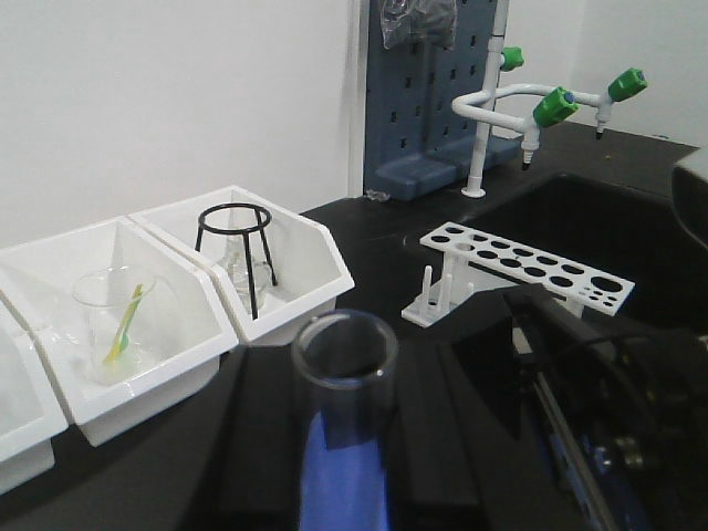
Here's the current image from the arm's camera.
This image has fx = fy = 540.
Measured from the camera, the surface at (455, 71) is 108 cm away.
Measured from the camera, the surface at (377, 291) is 73 cm away.
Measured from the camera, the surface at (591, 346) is 21 cm away.
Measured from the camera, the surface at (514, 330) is 24 cm away.
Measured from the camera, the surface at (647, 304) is 102 cm away.
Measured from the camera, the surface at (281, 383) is 10 cm away.
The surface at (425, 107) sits 106 cm from the camera.
